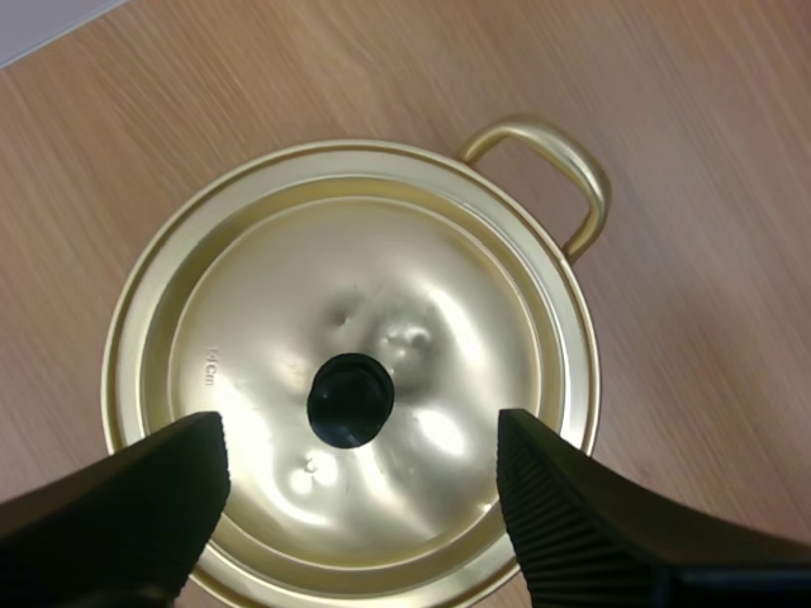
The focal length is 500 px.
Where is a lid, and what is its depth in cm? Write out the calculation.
Location: (352, 298)
Opposite edges: (105, 361), (597, 361)
Size in pixels = 597 - 105 = 492 px
True size ≈ 16.9 cm
Depth = focal length × true size / size in pixels = 500 × 16.9 / 492 = 17.2 cm
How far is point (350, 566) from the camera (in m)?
0.171
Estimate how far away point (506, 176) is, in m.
0.239
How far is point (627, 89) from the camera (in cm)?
24.1
